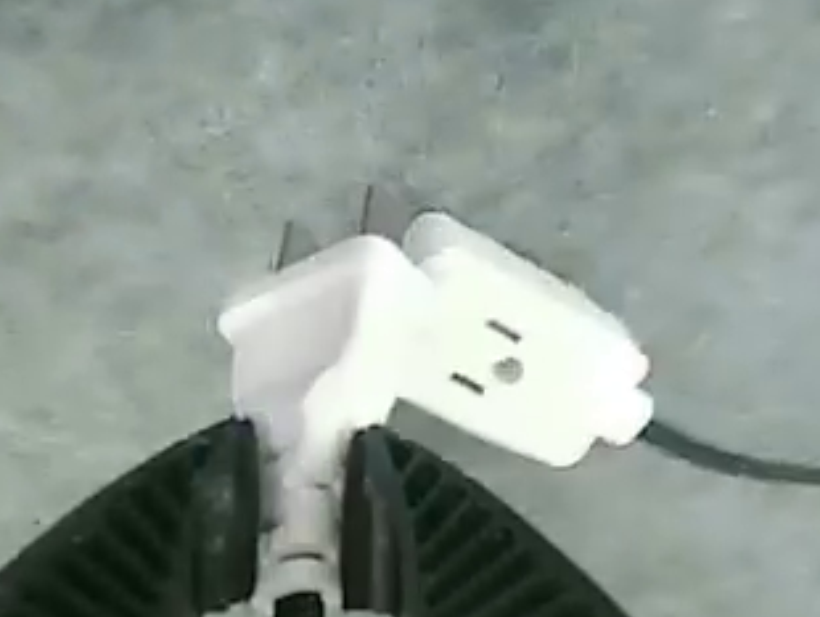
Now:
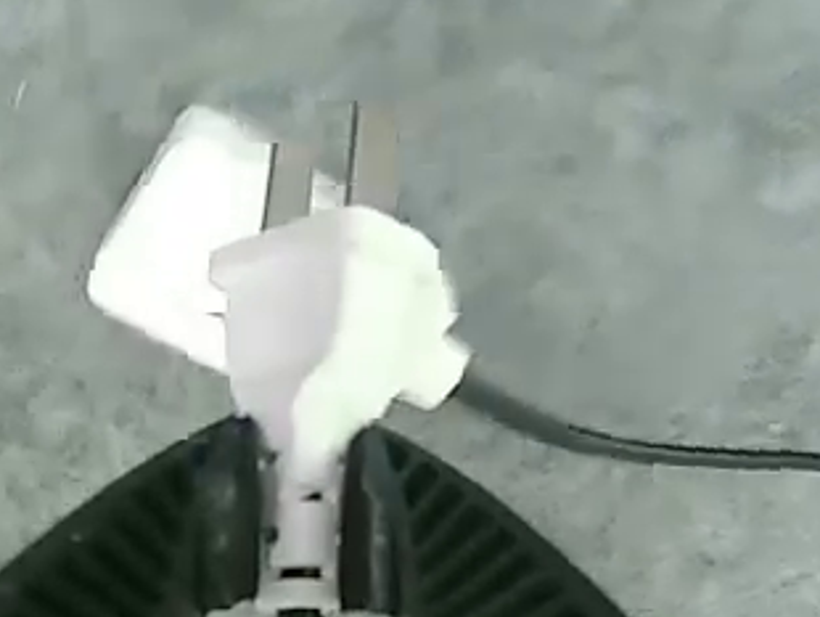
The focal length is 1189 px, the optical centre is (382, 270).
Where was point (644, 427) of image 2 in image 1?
[778, 457]
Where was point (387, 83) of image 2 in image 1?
[568, 184]
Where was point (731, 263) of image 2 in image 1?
out of view
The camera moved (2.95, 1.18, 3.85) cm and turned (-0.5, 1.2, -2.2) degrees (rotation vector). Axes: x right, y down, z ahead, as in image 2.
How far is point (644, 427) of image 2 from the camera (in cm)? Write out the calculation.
Match in image 1: (778, 457)
Lens distortion: small
Without the rotation = (778, 457) rotated by (0.5, -1.2, 2.2) degrees = (743, 460)
Shift in x = 743 - 644 = 99 px
Pixels from centre = 743 - 382 = 361 px
Depth = (focal length * move right - pixels from centre * move ahead) / shift = (1189 * 2.95 - 361 * 3.85) / 99 = (3507.55 - 1389.85) / 99 = 2117.7 / 99 = 21.4 cm
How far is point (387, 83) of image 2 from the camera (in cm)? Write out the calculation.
Match in image 1: (568, 184)
Lens distortion: small
Without the rotation = (568, 184) rotated by (0.5, -1.2, 2.2) degrees = (546, 181)
Shift in x = 546 - 387 = 159 px
Pixels from centre = 546 - 382 = 164 px
Depth = (focal length * move right - pixels from centre * move ahead) / shift = (1189 * 2.95 - 164 * 3.85) / 159 = (3507.55 - 631.4) / 159 = 2876.15 / 159 = 18.1 cm
